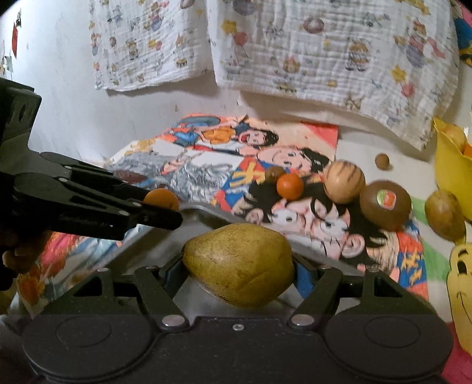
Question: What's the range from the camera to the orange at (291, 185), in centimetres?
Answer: 26.1 centimetres, roughly.

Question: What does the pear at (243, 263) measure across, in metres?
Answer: 0.058 metres wide.

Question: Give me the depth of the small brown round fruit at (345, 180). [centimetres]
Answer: Around 23.2 centimetres.

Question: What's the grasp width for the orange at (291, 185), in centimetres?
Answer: 3.4 centimetres

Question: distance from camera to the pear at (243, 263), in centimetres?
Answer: It's about 11.0 centimetres away.

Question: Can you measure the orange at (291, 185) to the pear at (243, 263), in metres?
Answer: About 0.171 metres, straight-line.

